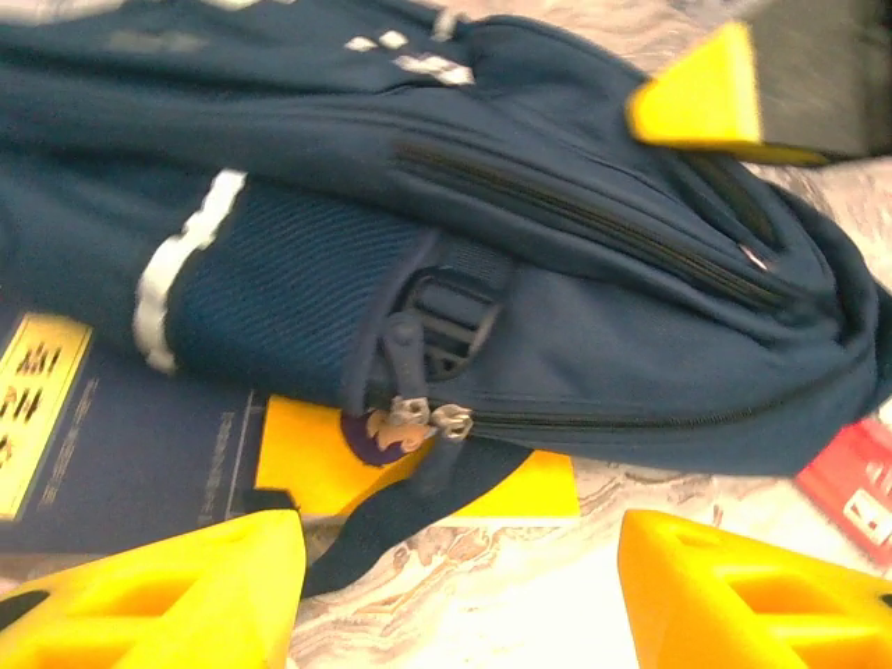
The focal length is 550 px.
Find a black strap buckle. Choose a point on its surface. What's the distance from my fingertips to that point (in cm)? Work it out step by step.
Where the fingertips would meet: pixel (460, 541), depth ≈ 9.3 cm
Black strap buckle: pixel (456, 307), depth ≈ 19.5 cm
Forward = object depth − fingertip depth = 19.5 − 9.3 = 10.2 cm
Right of the fingertips ≈ 0.0 cm
Down from the fingertips ≈ -4.5 cm
Distance = √(forward² + right² + down²) = √(10.2² + 0.0² + (-4.5)²) = 11.1 cm
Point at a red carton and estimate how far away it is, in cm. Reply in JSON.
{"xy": [846, 480], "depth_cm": 29.8}
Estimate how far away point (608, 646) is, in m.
0.233
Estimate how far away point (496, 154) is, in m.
0.179
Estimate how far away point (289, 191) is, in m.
0.200
